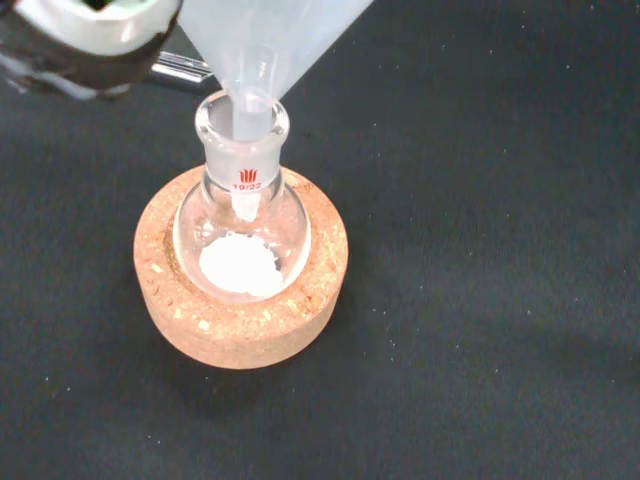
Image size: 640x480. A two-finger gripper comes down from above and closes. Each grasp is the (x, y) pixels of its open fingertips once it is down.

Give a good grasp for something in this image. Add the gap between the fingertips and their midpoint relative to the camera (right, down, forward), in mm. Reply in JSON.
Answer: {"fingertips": [[160, 170], [312, 178]], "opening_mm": 47, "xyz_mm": [-26, -21, 190]}

